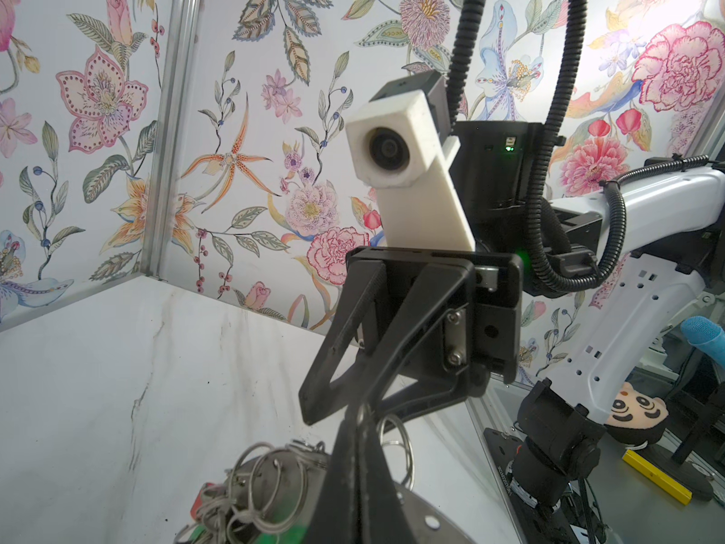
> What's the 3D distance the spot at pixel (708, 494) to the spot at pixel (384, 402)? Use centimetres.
about 81.3 cm
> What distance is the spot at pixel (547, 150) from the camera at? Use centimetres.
about 19.5 cm
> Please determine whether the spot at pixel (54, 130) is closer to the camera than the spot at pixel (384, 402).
no
